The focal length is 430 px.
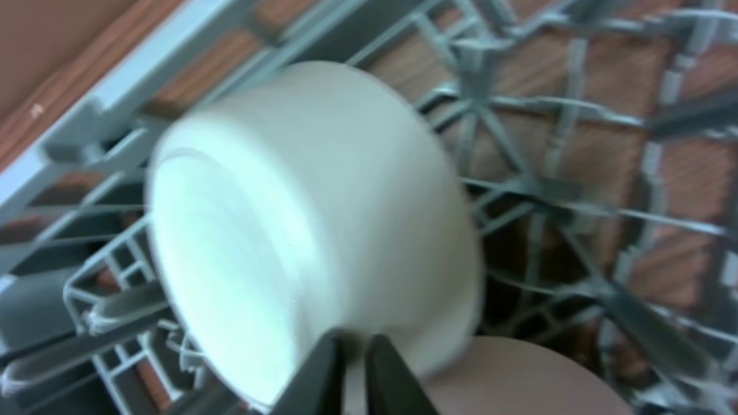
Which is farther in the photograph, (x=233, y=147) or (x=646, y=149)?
(x=646, y=149)

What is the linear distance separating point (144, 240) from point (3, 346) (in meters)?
0.08

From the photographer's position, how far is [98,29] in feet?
0.82

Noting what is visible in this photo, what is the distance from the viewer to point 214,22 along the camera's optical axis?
0.12 m

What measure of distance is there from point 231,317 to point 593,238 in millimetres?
151

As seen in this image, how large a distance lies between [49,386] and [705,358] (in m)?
0.28

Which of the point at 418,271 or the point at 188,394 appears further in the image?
the point at 188,394

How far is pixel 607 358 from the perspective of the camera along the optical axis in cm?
18.6

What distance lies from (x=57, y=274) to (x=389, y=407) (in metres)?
0.24

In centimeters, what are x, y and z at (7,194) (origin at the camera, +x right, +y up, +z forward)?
(-13.0, 0.5, 14.6)

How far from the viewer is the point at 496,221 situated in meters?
0.19

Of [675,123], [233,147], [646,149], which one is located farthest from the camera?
[646,149]

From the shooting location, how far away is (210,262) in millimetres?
120

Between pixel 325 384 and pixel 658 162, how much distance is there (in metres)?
0.17

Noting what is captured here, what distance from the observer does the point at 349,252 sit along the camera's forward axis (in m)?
0.10

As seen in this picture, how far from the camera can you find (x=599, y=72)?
18.3cm

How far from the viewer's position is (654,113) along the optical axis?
0.17 m

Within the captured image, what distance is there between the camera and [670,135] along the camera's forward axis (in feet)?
0.54

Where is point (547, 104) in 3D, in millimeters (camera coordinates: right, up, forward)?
(76, 44, 184)

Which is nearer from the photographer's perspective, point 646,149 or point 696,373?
point 696,373

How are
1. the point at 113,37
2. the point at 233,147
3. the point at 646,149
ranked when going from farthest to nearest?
the point at 113,37, the point at 646,149, the point at 233,147

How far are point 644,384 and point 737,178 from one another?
9.2 centimetres

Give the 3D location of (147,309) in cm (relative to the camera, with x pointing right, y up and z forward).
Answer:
(-9.0, -4.1, 16.8)
